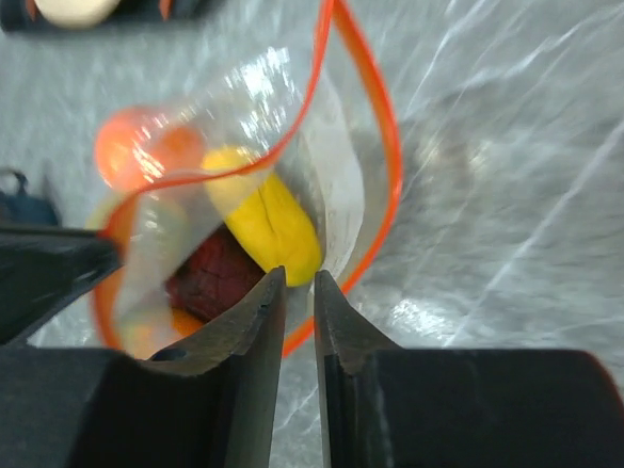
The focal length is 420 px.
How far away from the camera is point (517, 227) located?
0.232 metres

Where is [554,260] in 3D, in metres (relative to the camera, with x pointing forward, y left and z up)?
(0.223, -0.130, -0.014)

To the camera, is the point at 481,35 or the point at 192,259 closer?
the point at 481,35

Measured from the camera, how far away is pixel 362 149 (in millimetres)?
278

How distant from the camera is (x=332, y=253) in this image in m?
0.290

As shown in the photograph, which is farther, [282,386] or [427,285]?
[282,386]

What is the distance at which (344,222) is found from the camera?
28.5 cm

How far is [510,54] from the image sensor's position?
230 mm

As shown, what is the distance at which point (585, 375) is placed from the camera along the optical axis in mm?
33

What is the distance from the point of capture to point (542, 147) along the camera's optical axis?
0.224 metres

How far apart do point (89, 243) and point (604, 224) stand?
24.1 centimetres

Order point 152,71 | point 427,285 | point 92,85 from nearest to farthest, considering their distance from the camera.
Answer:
point 427,285, point 152,71, point 92,85

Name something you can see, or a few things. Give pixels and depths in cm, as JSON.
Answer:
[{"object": "fruit", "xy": [271, 231], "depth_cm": 26.6}]

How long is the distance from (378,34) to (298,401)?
264 mm

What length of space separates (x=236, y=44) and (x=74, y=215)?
0.272 meters

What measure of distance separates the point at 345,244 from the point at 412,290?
0.176ft

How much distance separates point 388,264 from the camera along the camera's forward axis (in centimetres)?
27.2

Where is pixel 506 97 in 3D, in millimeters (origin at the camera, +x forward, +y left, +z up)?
(232, -109, 77)
